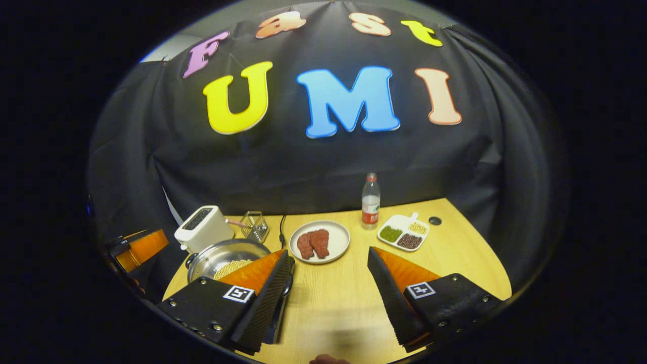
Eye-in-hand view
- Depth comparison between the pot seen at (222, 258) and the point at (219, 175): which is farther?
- The point at (219, 175)
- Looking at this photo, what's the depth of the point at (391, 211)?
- 63.6cm
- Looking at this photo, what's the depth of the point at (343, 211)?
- 69.0cm
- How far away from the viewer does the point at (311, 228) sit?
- 58.3cm
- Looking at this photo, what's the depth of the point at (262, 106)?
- 48.6cm
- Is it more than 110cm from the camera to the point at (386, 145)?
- No
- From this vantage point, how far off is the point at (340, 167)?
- 60.0cm
